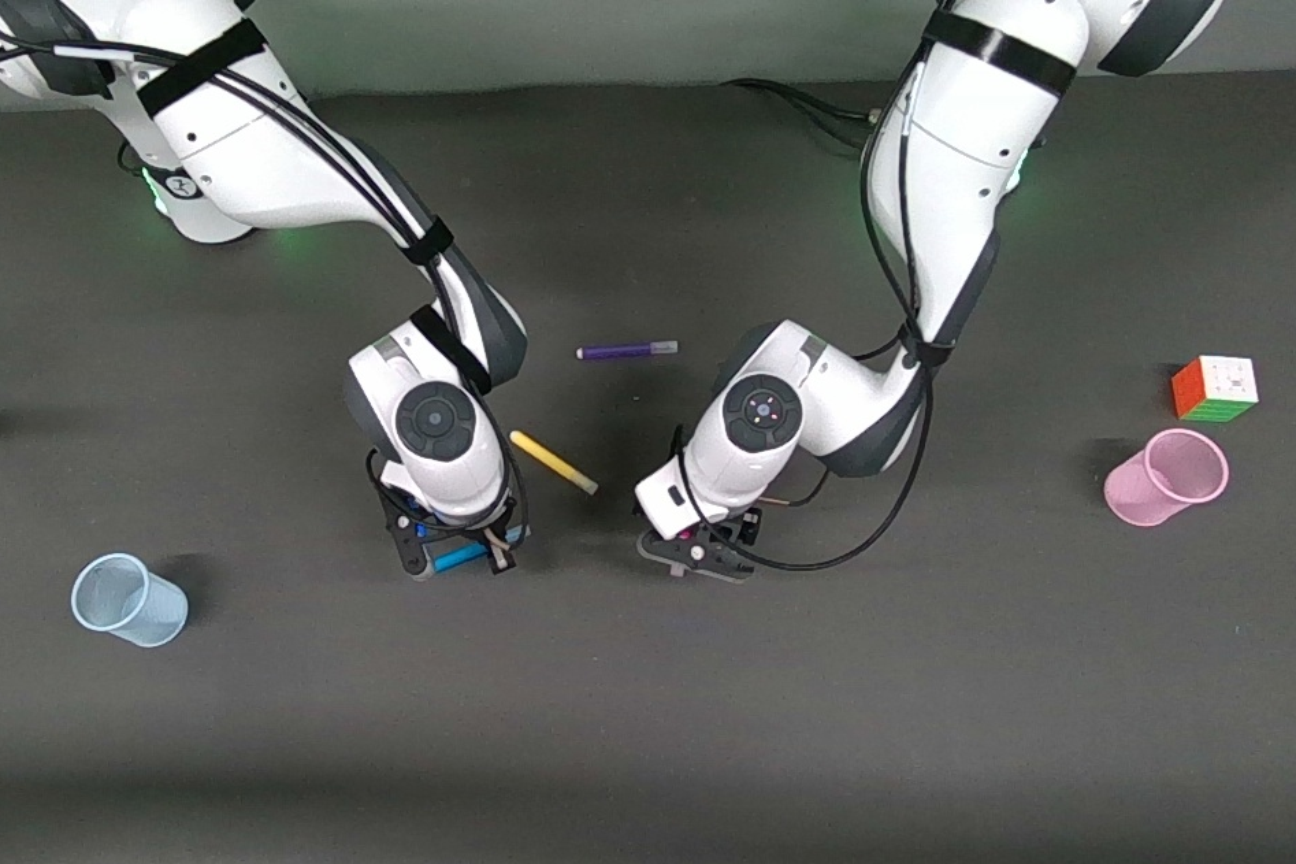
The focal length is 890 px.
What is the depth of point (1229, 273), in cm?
117.9
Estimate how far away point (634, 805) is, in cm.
98.3
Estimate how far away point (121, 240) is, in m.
1.279
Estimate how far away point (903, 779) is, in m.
0.977
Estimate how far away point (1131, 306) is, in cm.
117.0
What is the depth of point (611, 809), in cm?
98.4
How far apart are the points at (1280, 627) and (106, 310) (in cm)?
152.1
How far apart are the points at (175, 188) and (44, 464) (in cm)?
39.8
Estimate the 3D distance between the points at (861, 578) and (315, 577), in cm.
65.8
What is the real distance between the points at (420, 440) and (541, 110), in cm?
77.7
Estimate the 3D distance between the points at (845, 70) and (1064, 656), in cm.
88.1
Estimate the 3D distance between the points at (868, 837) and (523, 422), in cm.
62.8
